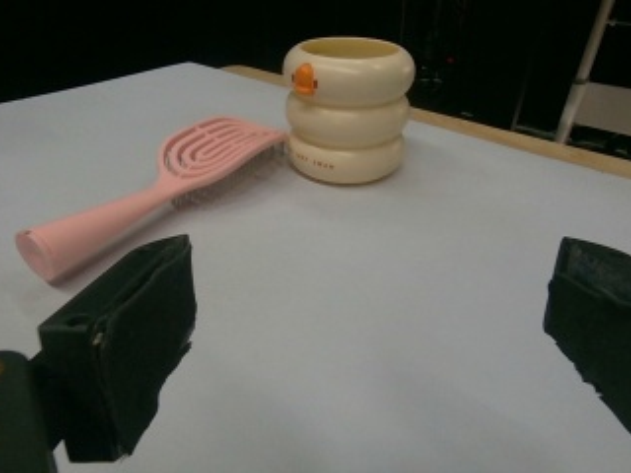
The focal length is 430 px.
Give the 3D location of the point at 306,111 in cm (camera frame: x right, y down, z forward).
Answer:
(-0.6, -9.4, 32.2)

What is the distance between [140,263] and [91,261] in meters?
0.216

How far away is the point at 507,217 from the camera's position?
311 mm

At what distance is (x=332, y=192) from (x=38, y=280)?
0.207m

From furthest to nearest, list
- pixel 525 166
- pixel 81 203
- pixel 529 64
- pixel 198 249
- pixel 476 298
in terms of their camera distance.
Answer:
pixel 529 64
pixel 525 166
pixel 81 203
pixel 198 249
pixel 476 298

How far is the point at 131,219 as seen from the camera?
0.280 metres

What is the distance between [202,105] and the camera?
518 mm

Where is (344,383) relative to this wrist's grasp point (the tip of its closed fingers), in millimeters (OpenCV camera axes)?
(1, 61, 85)

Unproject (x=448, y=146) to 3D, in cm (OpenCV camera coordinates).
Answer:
(13.1, -8.8, 41.6)

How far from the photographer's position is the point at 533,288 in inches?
9.75

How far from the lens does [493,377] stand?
0.198m

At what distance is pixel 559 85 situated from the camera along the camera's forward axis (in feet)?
4.963

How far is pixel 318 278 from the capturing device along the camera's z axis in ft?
0.841

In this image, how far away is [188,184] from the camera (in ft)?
0.995

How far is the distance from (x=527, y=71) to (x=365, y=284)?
5.324 ft

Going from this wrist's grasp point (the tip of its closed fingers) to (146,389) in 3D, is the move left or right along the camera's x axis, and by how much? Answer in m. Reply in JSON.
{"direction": "left", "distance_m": 0.042}

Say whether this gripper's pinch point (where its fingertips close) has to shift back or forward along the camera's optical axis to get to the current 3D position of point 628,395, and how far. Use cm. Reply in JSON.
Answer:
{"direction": "back", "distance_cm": 4.4}

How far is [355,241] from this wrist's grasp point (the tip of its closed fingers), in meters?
0.176

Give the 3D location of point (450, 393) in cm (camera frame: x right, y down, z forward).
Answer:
(6.1, 7.1, 19.1)

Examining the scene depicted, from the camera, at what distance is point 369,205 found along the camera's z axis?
324mm

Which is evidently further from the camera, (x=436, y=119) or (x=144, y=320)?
(x=436, y=119)

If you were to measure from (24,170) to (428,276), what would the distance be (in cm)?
35.3

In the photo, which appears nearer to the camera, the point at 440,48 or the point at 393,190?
the point at 393,190

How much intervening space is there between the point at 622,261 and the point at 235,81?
0.597 metres

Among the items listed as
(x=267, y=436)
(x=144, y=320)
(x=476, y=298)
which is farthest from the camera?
(x=476, y=298)

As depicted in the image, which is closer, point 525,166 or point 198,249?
point 198,249

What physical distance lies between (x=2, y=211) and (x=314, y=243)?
234mm
